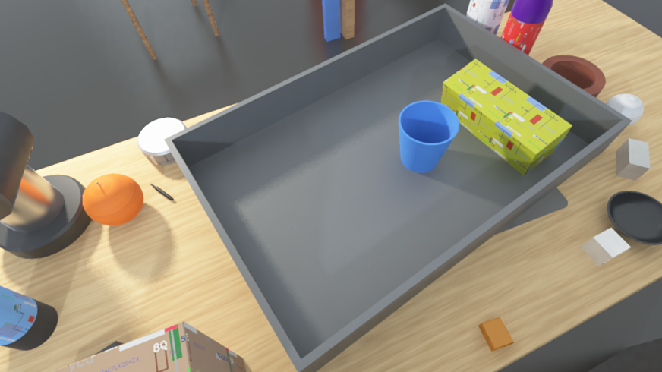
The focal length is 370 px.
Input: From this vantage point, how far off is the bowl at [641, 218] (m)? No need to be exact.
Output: 0.54 metres
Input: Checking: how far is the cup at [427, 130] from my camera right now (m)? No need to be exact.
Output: 0.61 metres
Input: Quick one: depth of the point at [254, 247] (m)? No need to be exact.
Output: 0.55 metres
